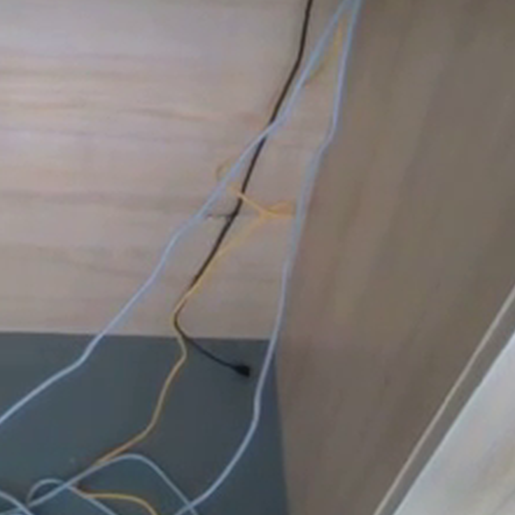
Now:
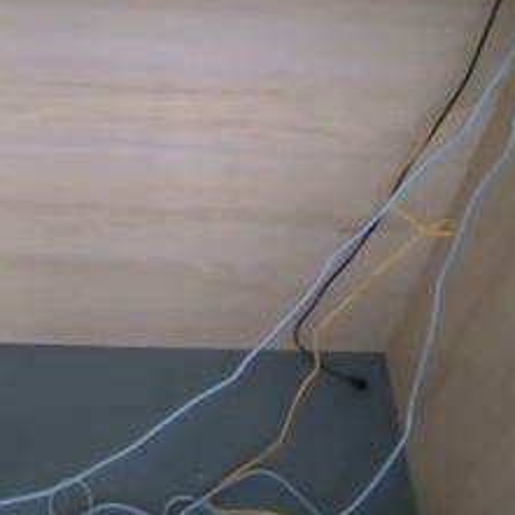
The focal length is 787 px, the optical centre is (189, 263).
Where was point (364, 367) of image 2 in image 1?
[246, 353]
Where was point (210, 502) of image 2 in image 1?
[77, 485]
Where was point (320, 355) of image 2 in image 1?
[206, 342]
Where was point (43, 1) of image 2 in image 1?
out of view
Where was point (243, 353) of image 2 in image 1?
[129, 339]
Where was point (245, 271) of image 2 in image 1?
[117, 256]
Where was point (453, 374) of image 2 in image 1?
[308, 359]
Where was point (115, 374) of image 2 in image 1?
out of view
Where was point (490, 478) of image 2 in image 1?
[326, 463]
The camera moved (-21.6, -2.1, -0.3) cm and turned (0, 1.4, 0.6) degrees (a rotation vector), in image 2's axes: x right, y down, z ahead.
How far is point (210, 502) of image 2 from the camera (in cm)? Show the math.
In image 1: (77, 485)
Lens distortion: small
Corrected for the turn = (77, 485) rotated by (0, -1.4, -0.6) degrees = (60, 487)
Parallax in x = 60 - 210 = -150 px
Pixels from centre = 60 - 189 = -129 px
Depth = (focal length * move right - pixels from centre * move ahead) / parallax = (787 * (-21.6) - (-129) * (-0.3)) / (-150) = (-16999.2 - 38.7) / (-150) = -17037.9 / (-150) = 113.6 cm
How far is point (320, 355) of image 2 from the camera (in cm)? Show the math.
In image 1: (206, 342)
Lens distortion: small
Corrected for the turn = (206, 342) rotated by (0, -1.4, -0.6) degrees = (188, 342)
Parallax in x = 188 - 320 = -132 px
Pixels from centre = 188 - 189 = -1 px
Depth = (focal length * move right - pixels from centre * move ahead) / parallax = (787 * (-21.6) - (-1) * (-0.3)) / (-132) = (-16999.2 - 0.3) / (-132) = -16999.5 / (-132) = 128.8 cm
